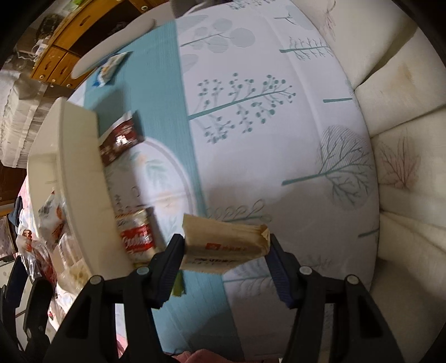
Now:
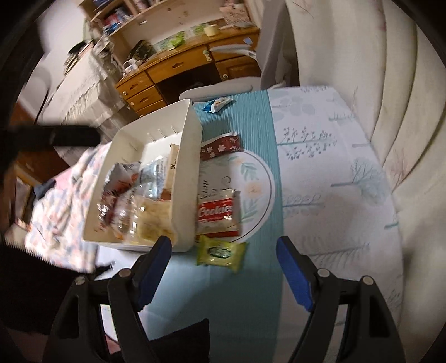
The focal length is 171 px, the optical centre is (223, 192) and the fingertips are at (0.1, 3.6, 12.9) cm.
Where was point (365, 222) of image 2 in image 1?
[331, 234]
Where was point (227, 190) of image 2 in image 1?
[138, 212]
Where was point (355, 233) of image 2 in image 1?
[316, 248]
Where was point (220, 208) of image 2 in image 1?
[138, 237]
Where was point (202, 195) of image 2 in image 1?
[119, 220]
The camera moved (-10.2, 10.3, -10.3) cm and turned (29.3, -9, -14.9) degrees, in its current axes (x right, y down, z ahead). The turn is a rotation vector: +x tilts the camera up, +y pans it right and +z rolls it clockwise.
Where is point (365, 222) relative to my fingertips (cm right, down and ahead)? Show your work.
Same point in image 1: (331, 234)
Lens distortion: large, but it has little effect on this depth
Without the rotation = (331, 234) rotated by (-29.3, 9, 14.9) degrees = (395, 426)
Shift in y = 426 − 222 = 204 px
Pixels from centre = 426 − 192 = 234 px
Depth = (focal length × move down − pixels from centre × move ahead) ÷ shift = (171 × 10.3 − 234 × (-10.3)) ÷ 204 = (1761.3 − (-2410.2)) ÷ 204 = 4171.5 ÷ 204 = 20.4 cm
Right of the camera ≈ 22.9 cm
Down from the camera ≈ 4.9 cm
Offset = (right, down, depth) − fingertips = (22.9, 4.9, 20.4) − (0.1, 3.6, 12.9) = (22.8, 1.3, 7.5) cm
Between the fingers? no
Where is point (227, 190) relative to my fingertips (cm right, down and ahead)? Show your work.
Same point in image 1: (138, 212)
Lens distortion: small
Without the rotation = (138, 212) rotated by (-29.3, 9, 14.9) degrees = (143, 285)
Shift in y = 285 − 190 = 95 px
Pixels from centre = 285 − 192 = 93 px
Depth = (focal length × move down − pixels from centre × move ahead) ÷ shift = (171 × 10.3 − 93 × (-10.3)) ÷ 95 = (1761.3 − (-957.9)) ÷ 95 = 2719.2 ÷ 95 = 28.6 cm
Right of the camera = (x − centre x) × depth ÷ focal length = (227 − 223) × 28.6 ÷ 171 = 0.7 cm
Down from the camera = (y − centre y) × depth ÷ focal length = (190 − 192) × 28.6 ÷ 171 = -0.3 cm
Offset = (right, down, depth) − fingertips = (0.7, -0.3, 28.6) − (0.1, 3.6, 12.9) = (0.6, -3.9, 15.7) cm
Between the fingers? no
